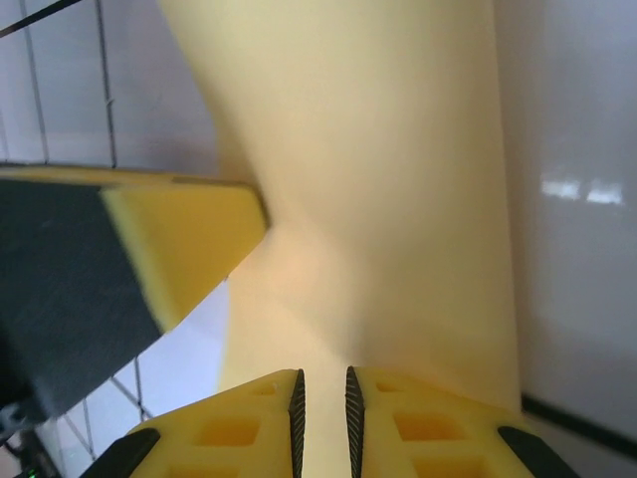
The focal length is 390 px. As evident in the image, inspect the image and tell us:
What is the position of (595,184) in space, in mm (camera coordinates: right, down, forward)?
(44, -9, 61)

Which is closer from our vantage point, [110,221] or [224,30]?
[110,221]

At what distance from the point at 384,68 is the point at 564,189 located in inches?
1.65

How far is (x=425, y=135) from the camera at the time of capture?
78mm

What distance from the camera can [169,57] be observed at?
132 mm

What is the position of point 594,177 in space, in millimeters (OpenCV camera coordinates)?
(44, -10, 61)

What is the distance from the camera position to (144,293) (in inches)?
3.44

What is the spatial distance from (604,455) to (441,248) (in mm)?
45

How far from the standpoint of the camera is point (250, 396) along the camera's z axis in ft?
0.244

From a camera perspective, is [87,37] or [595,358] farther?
[87,37]

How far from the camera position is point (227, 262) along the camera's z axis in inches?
4.03

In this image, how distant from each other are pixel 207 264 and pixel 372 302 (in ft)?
0.136

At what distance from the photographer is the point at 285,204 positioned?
0.356ft

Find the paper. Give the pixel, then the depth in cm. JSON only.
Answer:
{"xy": [398, 199], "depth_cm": 8.5}

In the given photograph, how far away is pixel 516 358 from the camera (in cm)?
7.5

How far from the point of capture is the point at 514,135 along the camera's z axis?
0.068 m

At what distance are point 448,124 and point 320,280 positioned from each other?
0.166ft
